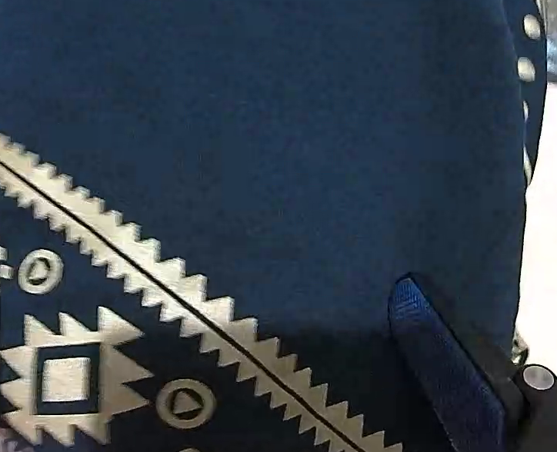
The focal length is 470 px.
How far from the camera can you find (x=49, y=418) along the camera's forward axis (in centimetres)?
10.1

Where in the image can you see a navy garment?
(186, 19)

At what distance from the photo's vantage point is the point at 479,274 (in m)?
0.112

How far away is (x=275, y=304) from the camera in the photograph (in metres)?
0.106

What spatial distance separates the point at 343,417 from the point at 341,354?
0.049 ft

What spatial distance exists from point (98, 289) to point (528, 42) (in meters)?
0.161

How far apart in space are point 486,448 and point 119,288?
0.279ft

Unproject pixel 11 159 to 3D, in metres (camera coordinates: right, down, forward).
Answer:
(-0.071, -0.016, 0.110)

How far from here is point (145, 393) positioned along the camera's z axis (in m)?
0.102

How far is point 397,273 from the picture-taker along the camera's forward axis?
11.2cm

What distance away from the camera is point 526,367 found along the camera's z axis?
78 mm

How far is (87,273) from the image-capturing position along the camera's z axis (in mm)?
105

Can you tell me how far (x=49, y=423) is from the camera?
10.0 cm

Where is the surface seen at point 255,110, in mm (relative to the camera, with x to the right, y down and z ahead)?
(-6, -30, 119)

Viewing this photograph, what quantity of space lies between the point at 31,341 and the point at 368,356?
80 millimetres
